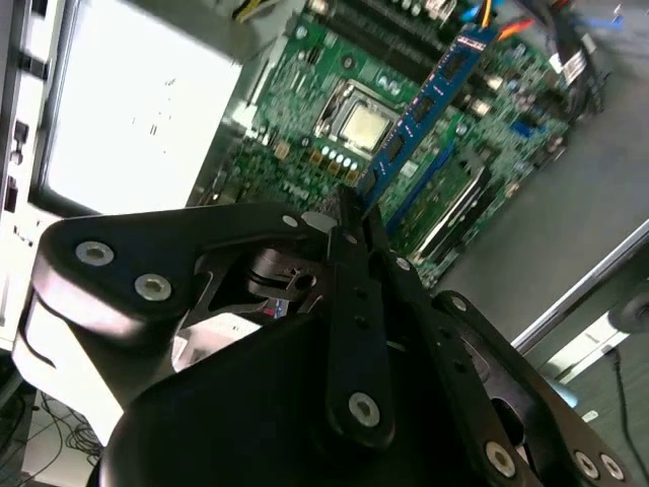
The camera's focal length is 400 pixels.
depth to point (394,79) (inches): 12.9
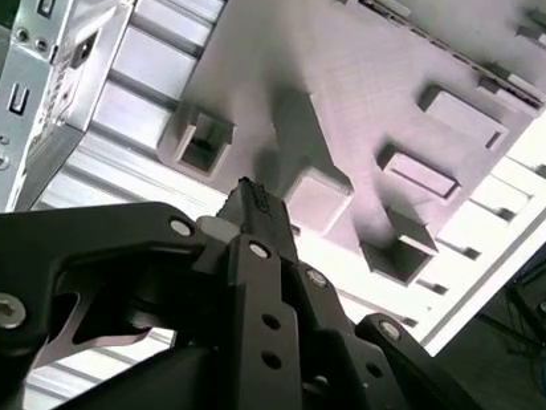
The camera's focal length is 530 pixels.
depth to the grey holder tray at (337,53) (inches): 13.8
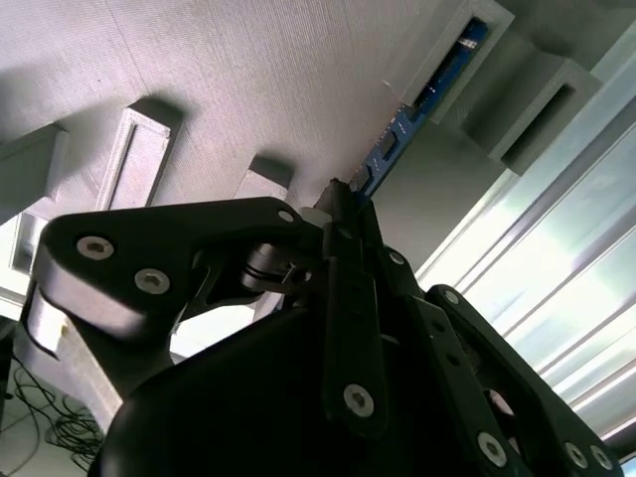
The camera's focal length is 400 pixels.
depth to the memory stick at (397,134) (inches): 5.4
